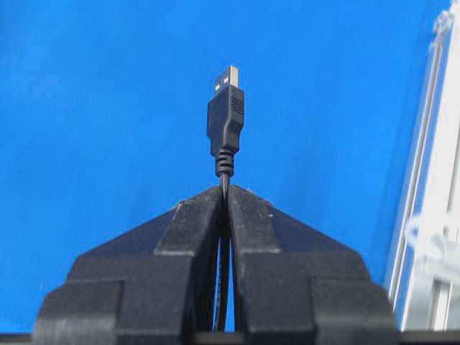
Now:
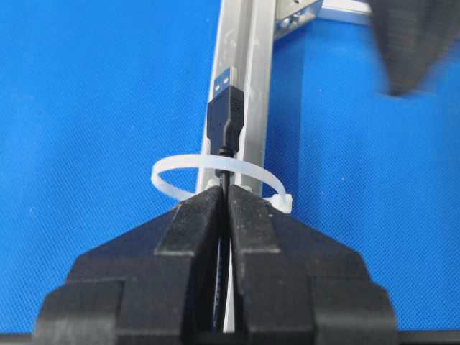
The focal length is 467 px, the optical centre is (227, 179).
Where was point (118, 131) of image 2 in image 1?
[326, 163]
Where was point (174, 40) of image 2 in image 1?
[382, 82]
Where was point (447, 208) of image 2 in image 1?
out of view
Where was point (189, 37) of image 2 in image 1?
[397, 81]
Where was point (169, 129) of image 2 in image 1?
[373, 170]
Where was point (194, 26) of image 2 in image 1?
[402, 72]
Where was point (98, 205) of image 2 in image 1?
hidden
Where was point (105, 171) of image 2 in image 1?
[311, 199]
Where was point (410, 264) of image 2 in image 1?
out of view
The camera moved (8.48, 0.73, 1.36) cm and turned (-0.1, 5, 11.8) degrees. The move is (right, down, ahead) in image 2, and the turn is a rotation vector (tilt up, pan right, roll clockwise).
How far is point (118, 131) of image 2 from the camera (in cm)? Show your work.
In image 1: (326, 163)
Lens distortion: small
Without the rotation = (326, 163) rotated by (0.1, -5, -11.8) degrees = (279, 147)
Shift in x = 279 - 118 = 161 px
Pixels from centre = 279 - 227 = 52 px
Depth = (focal length * move right - pixels from centre * move ahead) / shift = (467 * 8.48 - 52 * 1.36) / 161 = (3960.16 - 70.72) / 161 = 3889.44 / 161 = 24.2 cm
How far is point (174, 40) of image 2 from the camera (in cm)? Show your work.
In image 1: (382, 82)
Lens distortion: small
Without the rotation = (382, 82) rotated by (0.1, -5, -11.8) degrees = (316, 58)
Shift in x = 316 - 174 = 142 px
Pixels from centre = 316 - 227 = 89 px
Depth = (focal length * move right - pixels from centre * move ahead) / shift = (467 * 8.48 - 89 * 1.36) / 142 = (3960.16 - 121.04) / 142 = 3839.12 / 142 = 27.0 cm
